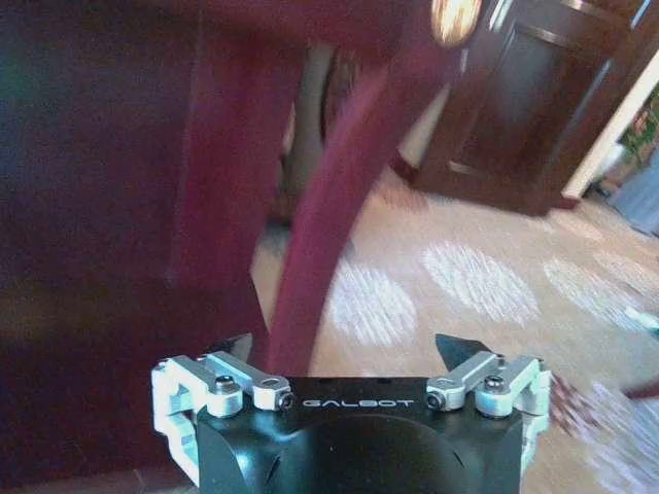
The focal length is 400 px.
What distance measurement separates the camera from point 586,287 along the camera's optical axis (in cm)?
167.0

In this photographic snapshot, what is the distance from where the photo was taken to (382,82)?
1.141 ft

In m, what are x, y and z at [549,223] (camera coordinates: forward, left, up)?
(2.221, -1.240, 0.142)

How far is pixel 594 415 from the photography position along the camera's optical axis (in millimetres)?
1039

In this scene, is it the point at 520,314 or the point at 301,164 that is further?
the point at 520,314

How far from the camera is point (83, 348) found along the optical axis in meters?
0.689

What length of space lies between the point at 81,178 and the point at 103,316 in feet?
0.842

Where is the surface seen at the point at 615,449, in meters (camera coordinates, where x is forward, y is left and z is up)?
(0.962, -0.697, -0.482)

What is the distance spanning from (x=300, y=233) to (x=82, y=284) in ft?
1.830

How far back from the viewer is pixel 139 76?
0.652 meters

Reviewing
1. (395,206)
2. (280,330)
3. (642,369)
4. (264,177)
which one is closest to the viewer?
(280,330)

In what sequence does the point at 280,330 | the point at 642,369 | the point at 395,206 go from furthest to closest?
the point at 395,206 > the point at 642,369 > the point at 280,330

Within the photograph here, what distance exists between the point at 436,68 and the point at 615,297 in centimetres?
177.3

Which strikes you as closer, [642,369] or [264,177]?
[264,177]

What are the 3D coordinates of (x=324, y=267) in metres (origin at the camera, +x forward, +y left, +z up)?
(0.520, 0.001, -0.023)

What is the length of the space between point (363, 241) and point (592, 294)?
0.988 metres

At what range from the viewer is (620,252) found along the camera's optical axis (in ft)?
7.101

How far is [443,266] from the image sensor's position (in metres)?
1.476

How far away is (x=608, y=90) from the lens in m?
1.865

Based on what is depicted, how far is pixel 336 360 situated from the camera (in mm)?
947

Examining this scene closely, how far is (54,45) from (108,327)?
1.547 ft

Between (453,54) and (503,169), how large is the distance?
6.205 ft
